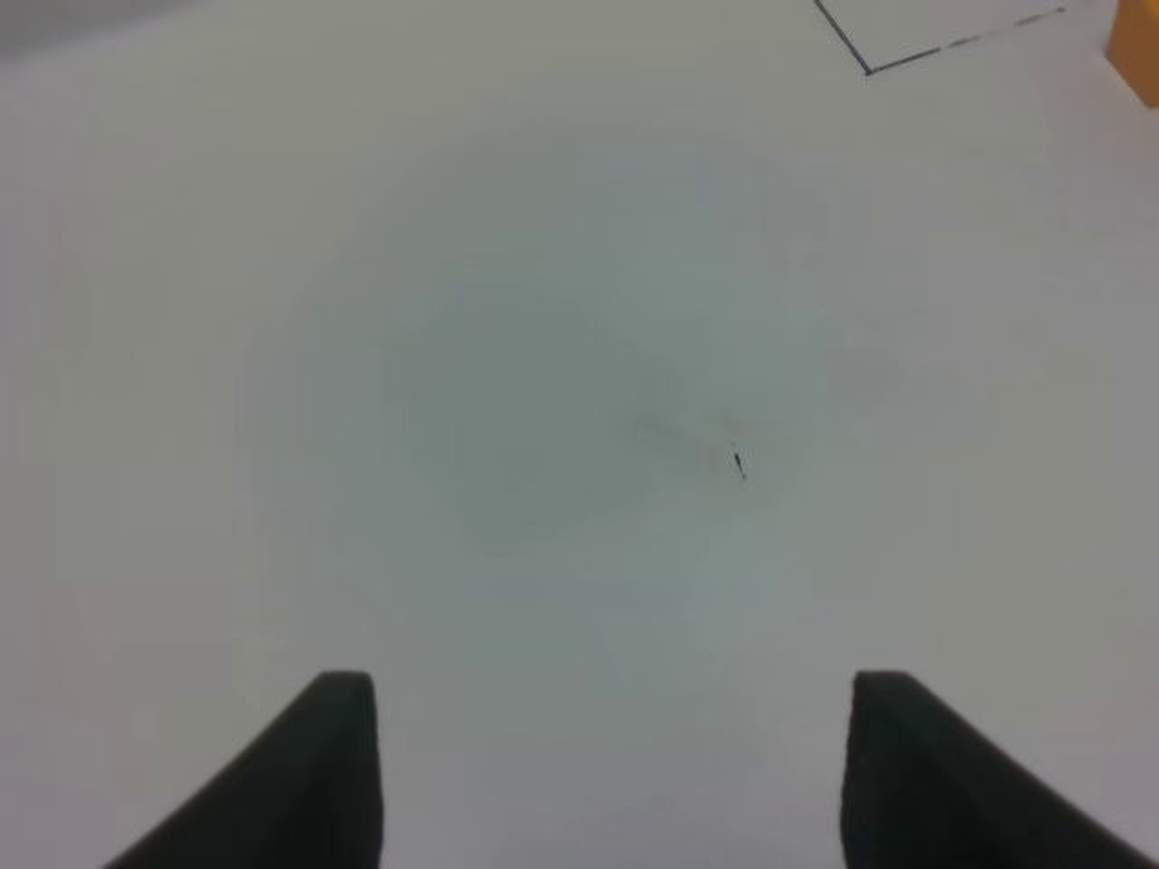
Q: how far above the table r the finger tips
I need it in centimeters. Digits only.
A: 22.5
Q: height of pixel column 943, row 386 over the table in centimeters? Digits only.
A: 0.0
